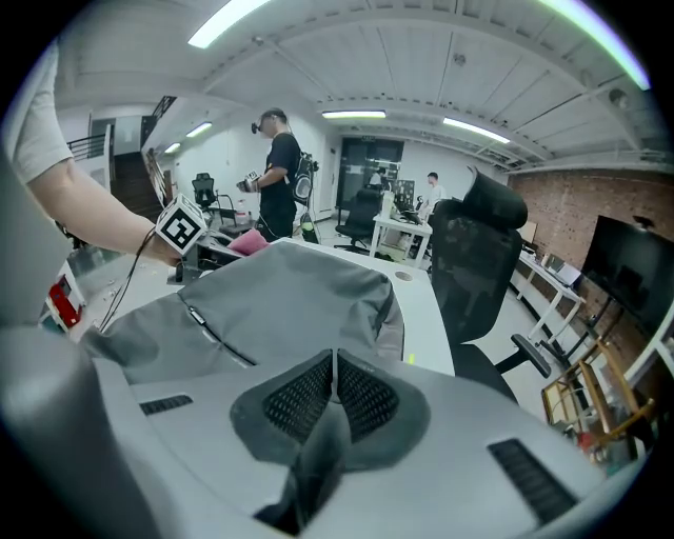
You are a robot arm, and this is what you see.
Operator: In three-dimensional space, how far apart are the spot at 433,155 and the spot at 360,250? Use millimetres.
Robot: Estimated: 3601 mm.
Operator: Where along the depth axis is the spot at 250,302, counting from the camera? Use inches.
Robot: 8.6 in.
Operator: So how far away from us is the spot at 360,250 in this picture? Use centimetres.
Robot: I'd estimate 248.0 cm.
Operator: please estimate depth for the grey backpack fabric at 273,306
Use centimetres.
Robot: Around 22.6 cm.
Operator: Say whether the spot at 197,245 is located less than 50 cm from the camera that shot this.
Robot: yes
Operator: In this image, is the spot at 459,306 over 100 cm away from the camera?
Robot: no
